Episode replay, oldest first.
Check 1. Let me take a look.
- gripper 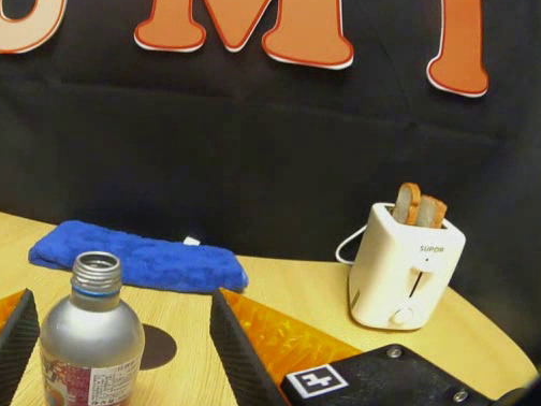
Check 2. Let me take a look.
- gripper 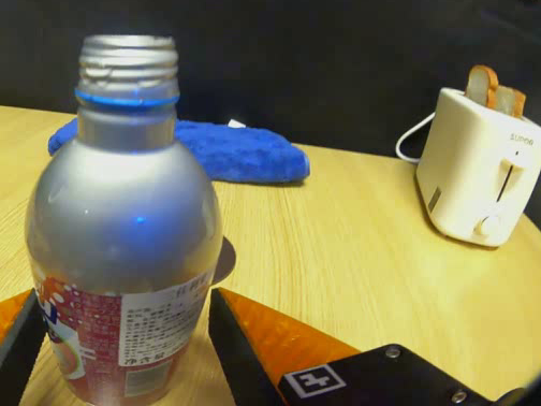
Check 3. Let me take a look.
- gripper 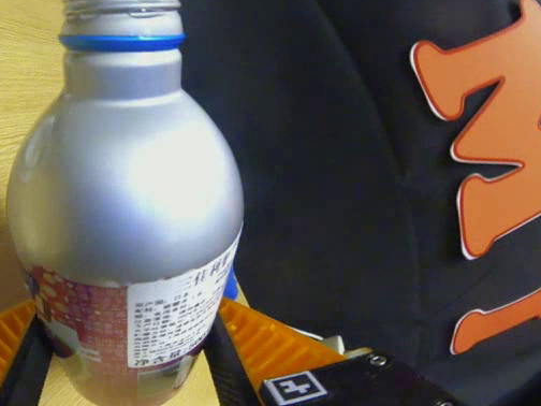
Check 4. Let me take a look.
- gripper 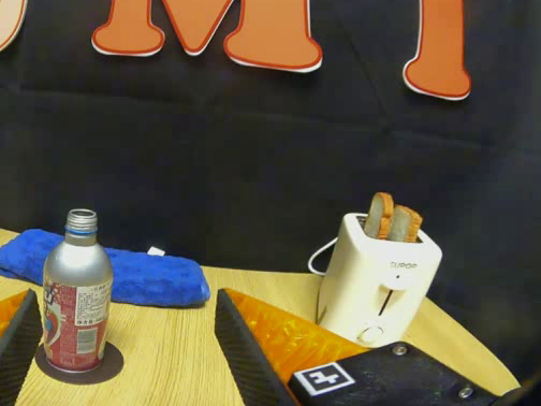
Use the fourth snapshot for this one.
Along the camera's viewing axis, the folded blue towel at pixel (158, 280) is 41.5 cm out.
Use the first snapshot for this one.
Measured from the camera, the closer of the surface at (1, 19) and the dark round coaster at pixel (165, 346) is the dark round coaster at pixel (165, 346).
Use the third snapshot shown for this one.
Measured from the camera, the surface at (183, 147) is 7.1 cm away.
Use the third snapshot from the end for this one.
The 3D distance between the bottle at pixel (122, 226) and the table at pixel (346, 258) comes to 25.2 cm.
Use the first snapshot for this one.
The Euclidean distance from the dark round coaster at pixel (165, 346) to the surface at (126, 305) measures 20.1 cm.
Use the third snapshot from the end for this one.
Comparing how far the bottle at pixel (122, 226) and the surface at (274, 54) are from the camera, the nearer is the bottle at pixel (122, 226).
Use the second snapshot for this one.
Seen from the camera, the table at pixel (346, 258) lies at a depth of 29.8 cm.
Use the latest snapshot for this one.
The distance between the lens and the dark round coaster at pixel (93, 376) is 26.0 cm.
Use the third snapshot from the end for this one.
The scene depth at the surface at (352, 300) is 25.4 cm.
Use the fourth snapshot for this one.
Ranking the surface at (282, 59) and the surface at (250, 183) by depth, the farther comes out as the surface at (250, 183).
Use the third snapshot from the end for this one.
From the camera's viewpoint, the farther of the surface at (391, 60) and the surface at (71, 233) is the surface at (391, 60).
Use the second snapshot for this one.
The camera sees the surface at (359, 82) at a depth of 43.9 cm.
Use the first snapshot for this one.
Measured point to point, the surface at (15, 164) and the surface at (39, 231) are 15.0 cm apart.
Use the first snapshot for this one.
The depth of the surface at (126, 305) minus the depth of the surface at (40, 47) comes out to -25.6 cm.
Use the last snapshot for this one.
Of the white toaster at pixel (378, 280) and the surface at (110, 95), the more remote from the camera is the surface at (110, 95).
